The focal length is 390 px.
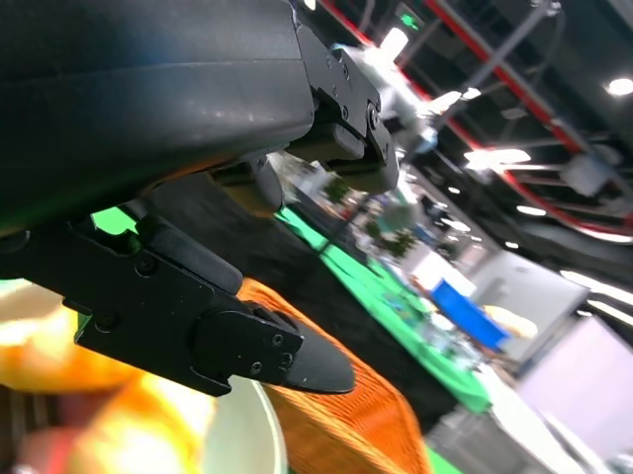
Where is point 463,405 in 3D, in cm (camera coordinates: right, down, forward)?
(38.8, 46.5, 107.0)

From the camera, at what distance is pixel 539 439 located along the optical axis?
1359 millimetres

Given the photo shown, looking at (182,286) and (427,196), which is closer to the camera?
(182,286)

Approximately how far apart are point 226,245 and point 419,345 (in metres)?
0.559

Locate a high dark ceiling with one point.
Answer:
[555, 59]

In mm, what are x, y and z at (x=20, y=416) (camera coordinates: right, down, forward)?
(-202, 119, 256)

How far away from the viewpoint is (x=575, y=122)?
9.801ft

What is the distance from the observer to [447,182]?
480.2 cm

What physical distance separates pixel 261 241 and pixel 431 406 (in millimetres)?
646

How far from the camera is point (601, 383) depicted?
10.071ft

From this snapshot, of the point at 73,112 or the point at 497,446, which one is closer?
the point at 73,112

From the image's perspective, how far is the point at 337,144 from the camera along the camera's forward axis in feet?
0.338

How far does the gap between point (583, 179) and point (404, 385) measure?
2.883m

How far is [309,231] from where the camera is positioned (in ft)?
3.398

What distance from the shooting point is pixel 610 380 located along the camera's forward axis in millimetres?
3067

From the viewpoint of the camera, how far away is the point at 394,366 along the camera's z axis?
1031mm

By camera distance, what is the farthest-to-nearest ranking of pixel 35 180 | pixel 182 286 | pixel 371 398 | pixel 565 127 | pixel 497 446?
pixel 565 127
pixel 497 446
pixel 371 398
pixel 182 286
pixel 35 180

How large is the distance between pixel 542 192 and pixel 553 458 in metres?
3.594
